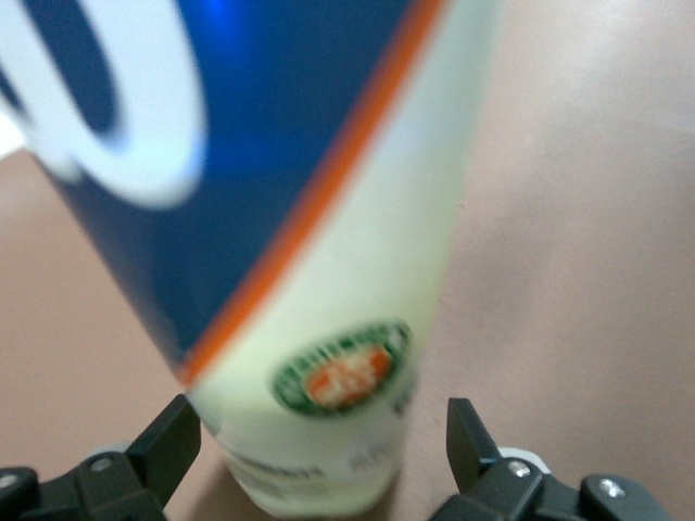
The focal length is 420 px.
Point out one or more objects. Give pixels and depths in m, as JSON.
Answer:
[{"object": "can", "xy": [293, 240], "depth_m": 0.062}]

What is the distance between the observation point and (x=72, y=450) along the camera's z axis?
18.0 cm

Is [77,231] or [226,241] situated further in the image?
[77,231]

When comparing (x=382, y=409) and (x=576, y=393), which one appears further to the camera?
(x=576, y=393)

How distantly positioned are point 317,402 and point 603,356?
0.605ft

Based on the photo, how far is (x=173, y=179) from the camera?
0.185 ft

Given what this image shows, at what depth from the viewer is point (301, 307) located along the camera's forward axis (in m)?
0.070

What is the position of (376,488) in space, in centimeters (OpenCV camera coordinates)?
(1.0, 8.5, 15.8)

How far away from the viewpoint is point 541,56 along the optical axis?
0.485 m

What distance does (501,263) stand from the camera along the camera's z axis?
258 mm

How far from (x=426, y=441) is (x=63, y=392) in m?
0.172

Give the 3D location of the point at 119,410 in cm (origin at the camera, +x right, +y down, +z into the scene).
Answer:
(-10.7, 6.7, 19.3)

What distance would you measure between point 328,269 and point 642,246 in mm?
276

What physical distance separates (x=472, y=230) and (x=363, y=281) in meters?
0.225

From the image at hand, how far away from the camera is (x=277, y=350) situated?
7.6 centimetres

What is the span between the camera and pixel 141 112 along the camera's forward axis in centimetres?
5.2

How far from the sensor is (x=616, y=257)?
0.260m

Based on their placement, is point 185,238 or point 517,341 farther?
point 517,341
